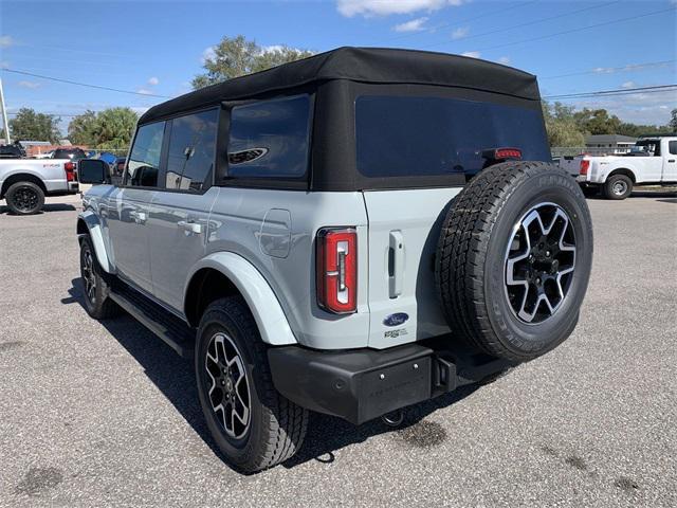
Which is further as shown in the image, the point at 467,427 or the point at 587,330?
the point at 587,330

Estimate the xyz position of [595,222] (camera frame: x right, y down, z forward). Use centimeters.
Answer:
(582, -71, 1181)

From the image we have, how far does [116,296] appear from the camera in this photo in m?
4.54

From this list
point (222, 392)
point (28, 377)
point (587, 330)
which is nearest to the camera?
point (222, 392)

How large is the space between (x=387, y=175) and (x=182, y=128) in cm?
173

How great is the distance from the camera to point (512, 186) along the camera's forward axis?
2.21 m

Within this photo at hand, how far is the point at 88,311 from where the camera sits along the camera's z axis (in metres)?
5.31

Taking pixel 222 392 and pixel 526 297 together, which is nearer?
pixel 526 297

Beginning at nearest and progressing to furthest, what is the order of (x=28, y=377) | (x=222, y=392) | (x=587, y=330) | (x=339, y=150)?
(x=339, y=150)
(x=222, y=392)
(x=28, y=377)
(x=587, y=330)

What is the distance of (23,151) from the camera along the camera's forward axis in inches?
870

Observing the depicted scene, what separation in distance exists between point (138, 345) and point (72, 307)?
167 cm

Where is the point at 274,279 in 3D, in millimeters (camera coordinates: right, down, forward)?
(-293, 119, 2387)

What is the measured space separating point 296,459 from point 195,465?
54cm

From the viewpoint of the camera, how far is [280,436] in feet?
8.21

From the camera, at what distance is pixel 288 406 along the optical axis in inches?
97.7

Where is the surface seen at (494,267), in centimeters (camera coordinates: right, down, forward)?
(65, 5, 216)

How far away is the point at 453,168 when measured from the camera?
261cm

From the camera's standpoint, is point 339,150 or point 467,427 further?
point 467,427

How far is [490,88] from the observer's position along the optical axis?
2.88 meters

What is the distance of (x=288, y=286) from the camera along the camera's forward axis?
2.31m

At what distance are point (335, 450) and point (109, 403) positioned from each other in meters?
1.59

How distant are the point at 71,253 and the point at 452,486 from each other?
8.11 metres

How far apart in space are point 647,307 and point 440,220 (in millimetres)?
4072
